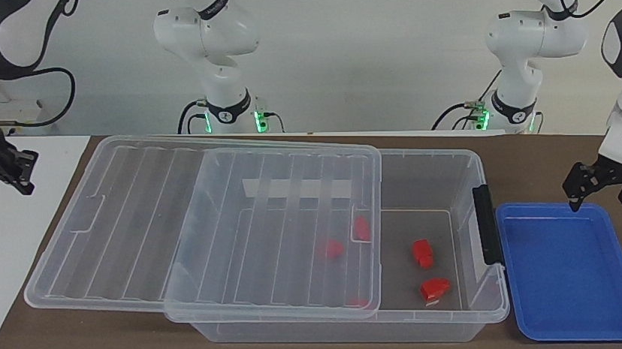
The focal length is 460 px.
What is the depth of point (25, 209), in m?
1.080
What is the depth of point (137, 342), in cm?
90.2
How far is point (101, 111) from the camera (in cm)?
190.6
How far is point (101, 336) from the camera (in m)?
0.907
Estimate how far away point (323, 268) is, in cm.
80.6
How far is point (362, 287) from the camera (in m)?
0.783
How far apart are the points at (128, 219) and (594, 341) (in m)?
0.921
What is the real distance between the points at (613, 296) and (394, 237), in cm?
48.3
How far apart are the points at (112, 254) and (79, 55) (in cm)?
128.2
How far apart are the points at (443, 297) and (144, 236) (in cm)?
58.7
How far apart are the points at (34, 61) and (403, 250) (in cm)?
72.5
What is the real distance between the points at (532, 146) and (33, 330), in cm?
121.5
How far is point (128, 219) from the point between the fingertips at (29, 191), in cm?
17.4
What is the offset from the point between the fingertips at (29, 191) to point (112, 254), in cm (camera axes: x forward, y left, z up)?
-2.1, -16.0, -11.2
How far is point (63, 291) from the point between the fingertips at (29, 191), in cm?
21.0
